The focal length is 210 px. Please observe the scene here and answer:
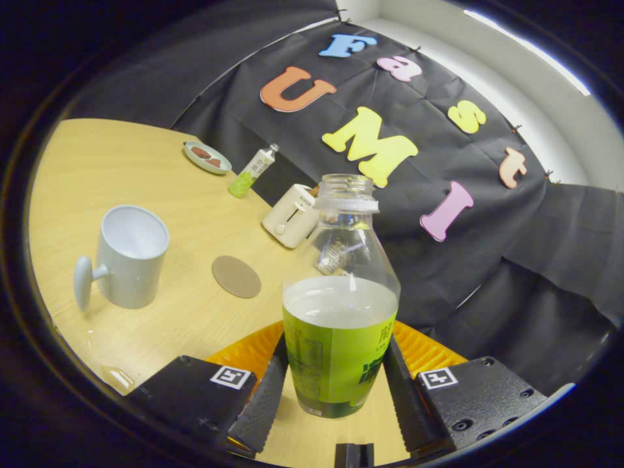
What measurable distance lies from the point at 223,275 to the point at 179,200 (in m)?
0.244

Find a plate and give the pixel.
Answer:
(207, 157)

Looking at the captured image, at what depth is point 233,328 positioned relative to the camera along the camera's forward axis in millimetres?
247

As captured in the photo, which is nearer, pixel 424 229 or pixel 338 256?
pixel 338 256

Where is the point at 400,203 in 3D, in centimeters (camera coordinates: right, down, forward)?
(36.2, -14.7, 80.8)

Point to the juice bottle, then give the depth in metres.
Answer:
[340, 305], 0.086 metres

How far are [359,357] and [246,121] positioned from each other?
1.019 meters

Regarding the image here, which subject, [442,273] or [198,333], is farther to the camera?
[442,273]

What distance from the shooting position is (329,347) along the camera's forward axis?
0.082 m

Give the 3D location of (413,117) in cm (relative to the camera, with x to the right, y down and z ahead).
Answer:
(44.9, -63.2, 74.4)

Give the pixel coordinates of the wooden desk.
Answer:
(112, 169)

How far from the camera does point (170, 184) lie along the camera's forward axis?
42.3 cm

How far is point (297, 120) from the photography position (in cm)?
78.2

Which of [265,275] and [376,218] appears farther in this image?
[376,218]

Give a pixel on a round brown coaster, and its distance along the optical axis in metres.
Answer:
(235, 276), 0.354 metres

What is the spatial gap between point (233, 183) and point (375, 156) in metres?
0.573

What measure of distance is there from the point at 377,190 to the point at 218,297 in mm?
743

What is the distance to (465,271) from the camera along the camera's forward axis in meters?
0.806

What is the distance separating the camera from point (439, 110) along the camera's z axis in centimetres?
71.6

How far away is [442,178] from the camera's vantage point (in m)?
0.778

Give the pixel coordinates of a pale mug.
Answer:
(127, 257)

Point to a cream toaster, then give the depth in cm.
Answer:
(290, 216), 55.1 cm

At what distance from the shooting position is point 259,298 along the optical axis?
1.153 feet
